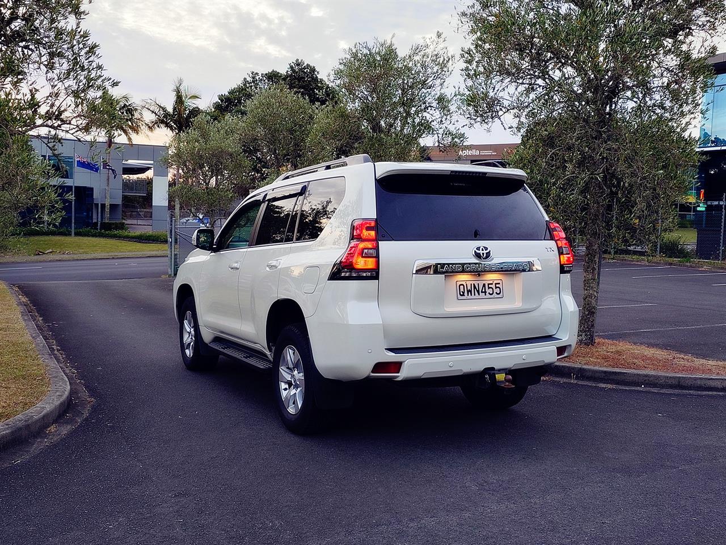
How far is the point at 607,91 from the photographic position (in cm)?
813

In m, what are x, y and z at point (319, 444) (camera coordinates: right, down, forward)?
(-0.32, 1.27, 5.21)

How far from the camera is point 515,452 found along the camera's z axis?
5.04m

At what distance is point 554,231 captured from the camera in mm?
5629

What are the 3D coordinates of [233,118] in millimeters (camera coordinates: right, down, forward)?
(-5314, -6341, 28984)

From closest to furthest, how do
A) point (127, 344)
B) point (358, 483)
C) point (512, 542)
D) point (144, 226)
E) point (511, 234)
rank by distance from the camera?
1. point (512, 542)
2. point (358, 483)
3. point (511, 234)
4. point (127, 344)
5. point (144, 226)

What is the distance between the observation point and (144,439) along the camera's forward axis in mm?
5355

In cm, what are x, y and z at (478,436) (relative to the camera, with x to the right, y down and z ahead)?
(89, 126, 543)

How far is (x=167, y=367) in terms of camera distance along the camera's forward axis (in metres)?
8.20

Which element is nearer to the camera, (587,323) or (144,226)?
(587,323)

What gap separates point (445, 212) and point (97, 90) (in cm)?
399

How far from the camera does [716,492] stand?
4246 millimetres

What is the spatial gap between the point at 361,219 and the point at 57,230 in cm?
4862

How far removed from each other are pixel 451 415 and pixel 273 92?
21719 mm

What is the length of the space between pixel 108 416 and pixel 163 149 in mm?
50022

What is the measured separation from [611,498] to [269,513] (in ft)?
6.55

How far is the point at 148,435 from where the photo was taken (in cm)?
545

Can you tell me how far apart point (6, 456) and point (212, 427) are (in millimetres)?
1488

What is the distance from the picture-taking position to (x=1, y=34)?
649 centimetres

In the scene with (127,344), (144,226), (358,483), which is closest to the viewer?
(358,483)

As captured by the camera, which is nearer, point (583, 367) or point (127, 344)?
point (583, 367)

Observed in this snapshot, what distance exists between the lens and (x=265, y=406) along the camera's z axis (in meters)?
6.39

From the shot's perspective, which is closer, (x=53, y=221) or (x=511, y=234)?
(x=511, y=234)
